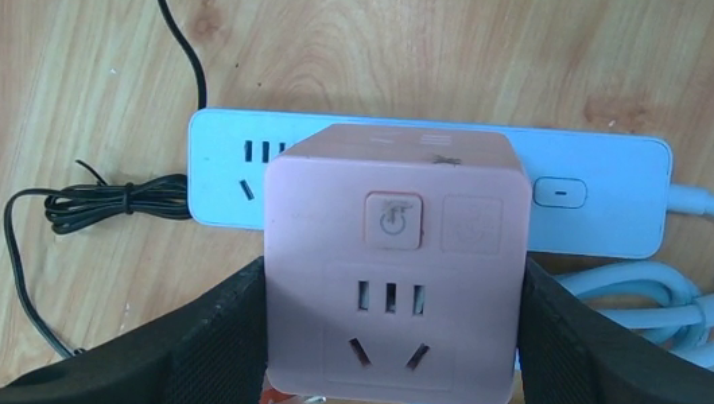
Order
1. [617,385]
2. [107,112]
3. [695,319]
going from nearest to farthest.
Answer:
[617,385], [695,319], [107,112]

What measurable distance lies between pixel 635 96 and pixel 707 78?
0.028m

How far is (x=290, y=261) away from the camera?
132mm

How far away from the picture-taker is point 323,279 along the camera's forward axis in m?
0.131

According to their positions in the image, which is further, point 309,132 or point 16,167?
point 16,167

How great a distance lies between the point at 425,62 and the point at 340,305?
0.414 feet

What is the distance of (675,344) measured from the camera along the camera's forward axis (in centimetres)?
20.8

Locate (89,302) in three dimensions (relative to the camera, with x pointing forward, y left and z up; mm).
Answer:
(268, 116, -44)

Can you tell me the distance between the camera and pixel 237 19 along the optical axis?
237 millimetres

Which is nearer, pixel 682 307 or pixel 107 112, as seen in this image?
pixel 682 307

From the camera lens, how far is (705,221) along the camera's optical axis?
0.215 meters

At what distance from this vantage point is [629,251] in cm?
19.6

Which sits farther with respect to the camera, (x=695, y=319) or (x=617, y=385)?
(x=695, y=319)

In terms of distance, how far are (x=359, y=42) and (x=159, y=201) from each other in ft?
0.336

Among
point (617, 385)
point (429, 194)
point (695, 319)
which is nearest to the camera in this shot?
point (617, 385)

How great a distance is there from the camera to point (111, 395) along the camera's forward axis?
7.2cm

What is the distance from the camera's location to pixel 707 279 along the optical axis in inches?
8.59

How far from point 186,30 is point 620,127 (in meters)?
0.177

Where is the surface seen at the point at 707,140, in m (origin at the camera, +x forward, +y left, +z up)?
(0.211, -0.136, 0.024)

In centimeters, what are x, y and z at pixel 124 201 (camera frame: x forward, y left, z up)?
(24.2, 9.2, 0.0)

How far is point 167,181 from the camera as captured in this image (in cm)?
24.4

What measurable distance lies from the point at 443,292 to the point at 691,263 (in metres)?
0.147

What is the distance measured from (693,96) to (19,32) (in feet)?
0.898
